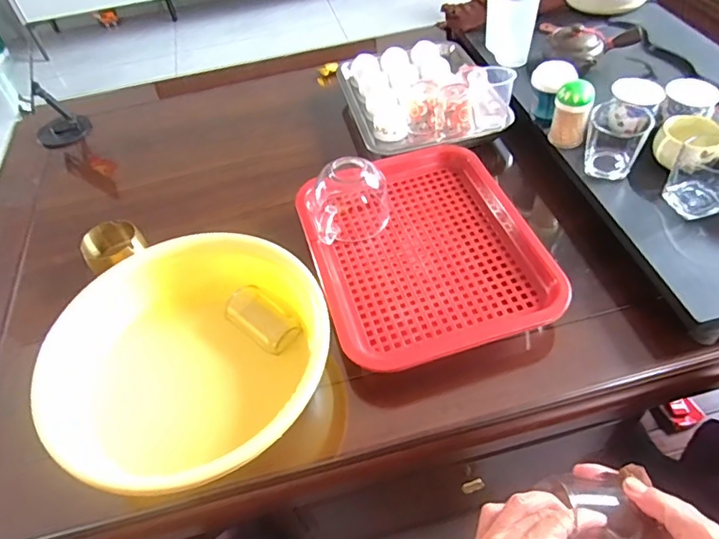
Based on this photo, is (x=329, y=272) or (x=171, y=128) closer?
(x=329, y=272)

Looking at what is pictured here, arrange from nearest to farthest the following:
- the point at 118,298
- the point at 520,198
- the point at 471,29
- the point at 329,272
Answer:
the point at 118,298, the point at 329,272, the point at 520,198, the point at 471,29

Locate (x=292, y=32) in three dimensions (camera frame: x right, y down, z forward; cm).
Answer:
(-29.4, -103.3, 226.0)

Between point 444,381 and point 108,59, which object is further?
point 108,59

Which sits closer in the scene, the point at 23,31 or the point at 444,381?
the point at 444,381

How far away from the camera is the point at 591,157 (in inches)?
27.39

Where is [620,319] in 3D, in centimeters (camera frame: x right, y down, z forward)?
(32.8, 6.3, 65.2)

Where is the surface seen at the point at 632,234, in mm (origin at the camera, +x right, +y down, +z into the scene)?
(327, -42, 620)

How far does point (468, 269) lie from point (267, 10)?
2135 mm

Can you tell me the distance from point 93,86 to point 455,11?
176.8cm

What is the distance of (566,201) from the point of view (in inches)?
29.08

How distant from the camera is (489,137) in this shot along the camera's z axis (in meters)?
0.814

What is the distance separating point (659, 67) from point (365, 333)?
0.671 m

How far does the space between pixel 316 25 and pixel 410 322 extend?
6.596 feet

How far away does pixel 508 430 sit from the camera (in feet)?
2.024

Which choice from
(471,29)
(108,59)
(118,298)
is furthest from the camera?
(108,59)

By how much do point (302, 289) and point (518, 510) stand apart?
11.85 inches

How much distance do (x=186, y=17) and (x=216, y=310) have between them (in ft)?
6.934

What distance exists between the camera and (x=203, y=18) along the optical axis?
2.296 m

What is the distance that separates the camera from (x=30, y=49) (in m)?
2.272

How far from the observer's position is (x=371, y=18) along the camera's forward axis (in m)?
2.163

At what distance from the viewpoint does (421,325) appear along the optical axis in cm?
59.8

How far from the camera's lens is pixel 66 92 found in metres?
2.156
